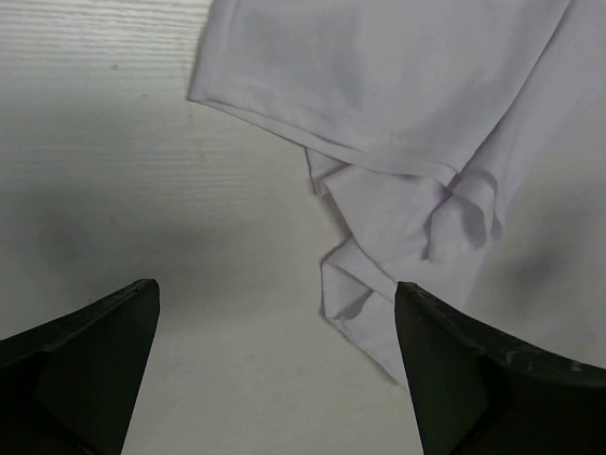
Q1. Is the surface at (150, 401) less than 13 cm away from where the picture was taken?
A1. Nope

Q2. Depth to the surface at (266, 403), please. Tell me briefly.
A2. I'd say 34.1 cm.

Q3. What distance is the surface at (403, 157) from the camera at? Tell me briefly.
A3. Depth: 31.7 cm.

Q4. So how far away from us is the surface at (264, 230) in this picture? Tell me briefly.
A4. Close to 28.7 cm.

